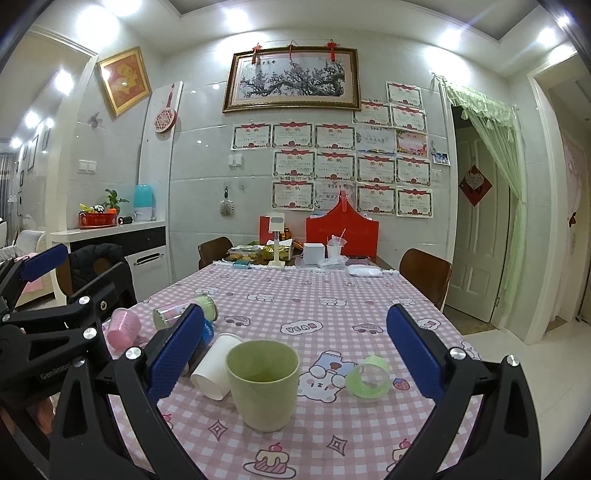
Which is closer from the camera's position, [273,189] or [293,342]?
[293,342]

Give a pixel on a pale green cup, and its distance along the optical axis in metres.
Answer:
(263, 384), 0.178 metres

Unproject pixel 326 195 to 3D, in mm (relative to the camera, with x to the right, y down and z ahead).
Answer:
(208, -300, 1446)

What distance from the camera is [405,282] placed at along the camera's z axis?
79.1 centimetres

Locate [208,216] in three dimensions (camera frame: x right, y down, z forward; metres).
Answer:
(-0.618, -0.183, 1.559)

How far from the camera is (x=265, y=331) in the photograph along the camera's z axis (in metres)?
0.465

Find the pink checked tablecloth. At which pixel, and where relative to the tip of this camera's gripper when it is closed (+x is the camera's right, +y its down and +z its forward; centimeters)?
(332, 306), offset (10.4, 14.1, 47.1)

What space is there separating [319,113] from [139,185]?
1425 mm

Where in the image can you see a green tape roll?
(368, 376)

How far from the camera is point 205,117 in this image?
1.463 metres

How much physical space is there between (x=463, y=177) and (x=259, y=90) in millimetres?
2160

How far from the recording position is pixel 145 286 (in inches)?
53.37

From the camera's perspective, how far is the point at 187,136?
1.497 m

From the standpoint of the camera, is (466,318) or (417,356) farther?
(466,318)

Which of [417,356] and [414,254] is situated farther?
[414,254]

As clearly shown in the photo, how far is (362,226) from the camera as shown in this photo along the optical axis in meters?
1.241

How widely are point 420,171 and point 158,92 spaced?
2247mm

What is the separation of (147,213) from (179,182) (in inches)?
13.64

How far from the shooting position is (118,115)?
1.159 m

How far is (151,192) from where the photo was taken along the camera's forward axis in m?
1.526
